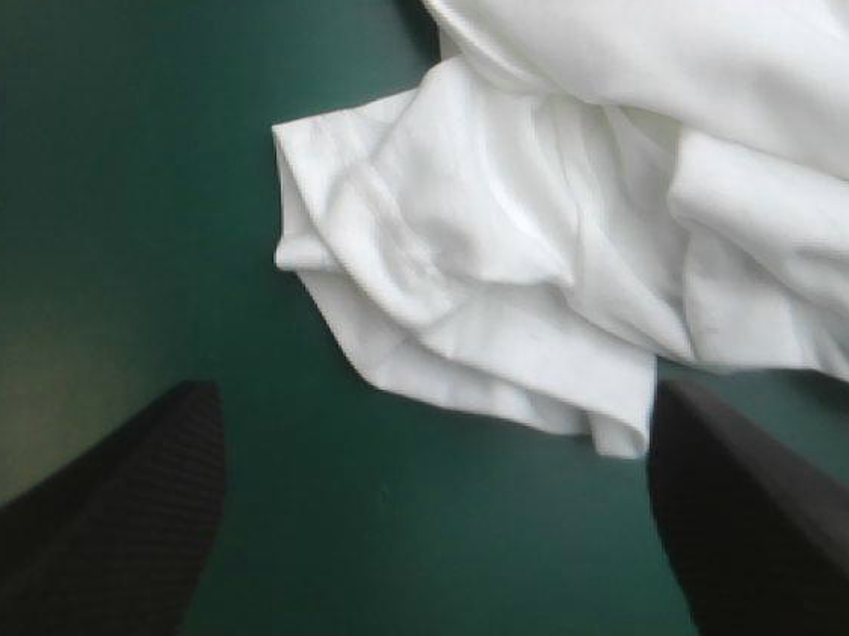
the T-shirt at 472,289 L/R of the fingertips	Right
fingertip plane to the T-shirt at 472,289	0.12 m
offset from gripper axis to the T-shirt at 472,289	Right: 0.01 m and down: 0.03 m
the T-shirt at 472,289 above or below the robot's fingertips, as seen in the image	Above
